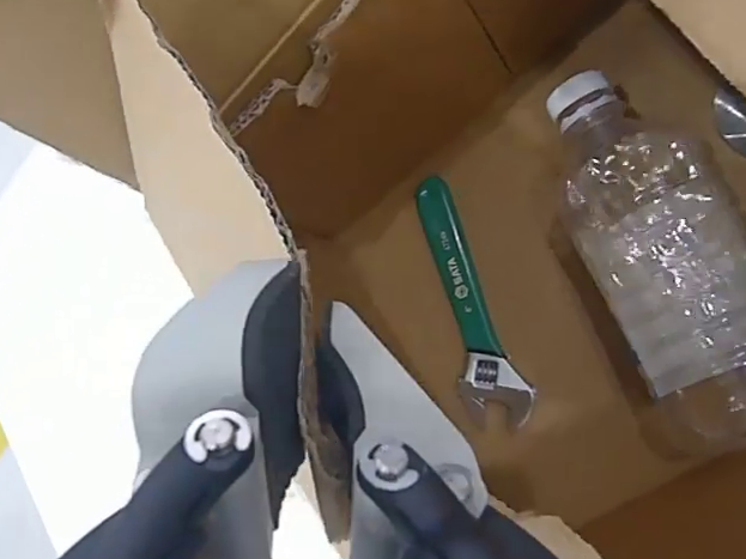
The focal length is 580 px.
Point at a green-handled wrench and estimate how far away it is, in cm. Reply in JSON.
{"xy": [489, 376], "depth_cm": 32.7}
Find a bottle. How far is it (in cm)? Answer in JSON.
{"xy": [733, 372], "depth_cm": 24.1}
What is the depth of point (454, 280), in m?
0.336
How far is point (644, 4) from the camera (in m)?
0.292
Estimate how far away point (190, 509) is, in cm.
8.1
